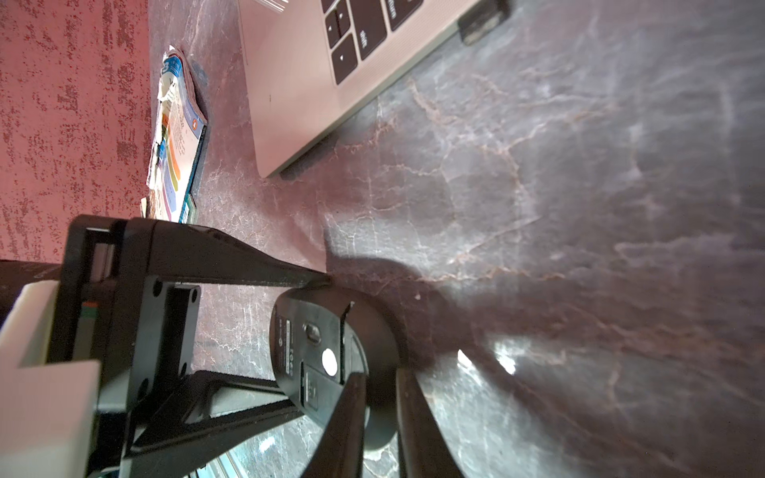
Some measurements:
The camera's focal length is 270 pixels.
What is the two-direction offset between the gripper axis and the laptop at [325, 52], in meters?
Go 0.029 m to the left and 0.105 m up.

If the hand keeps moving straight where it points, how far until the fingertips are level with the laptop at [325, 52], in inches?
Approximately 4.0 in.

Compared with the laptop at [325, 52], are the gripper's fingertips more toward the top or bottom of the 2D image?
The gripper's fingertips are closer to the bottom edge than the laptop at [325, 52].

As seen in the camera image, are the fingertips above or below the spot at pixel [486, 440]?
In the camera image, the fingertips are above the spot at pixel [486, 440].

